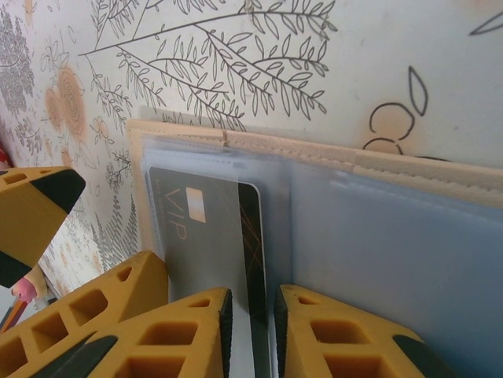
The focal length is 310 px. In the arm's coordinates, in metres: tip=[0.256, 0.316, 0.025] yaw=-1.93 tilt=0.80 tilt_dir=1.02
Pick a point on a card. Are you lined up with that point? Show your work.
Card: at (208, 220)
Going straight down, the gripper lands at: (263, 295)
Gap right in the image ≈ -0.021 m
Gap up in the image ≈ 0.020 m
Image right, in the arm's axes = (cos(yaw), sin(yaw)) = (cos(-1.93), sin(-1.93)) = (-0.352, -0.936)
Image up, in the arm's axes = (-sin(yaw), cos(yaw)) = (0.936, -0.352)
Move = gap right × image right + gap up × image up = -0.021 × (-0.352, -0.936) + 0.020 × (0.936, -0.352) = (0.026, 0.013) m
Goal = tip + move = (0.256, 0.316) + (0.026, 0.013) = (0.282, 0.329) m
Distance to move = √(0.026² + 0.013²) = 0.029 m
Lined up (within 0.02 m)? 0.029 ≥ 0.02, so no
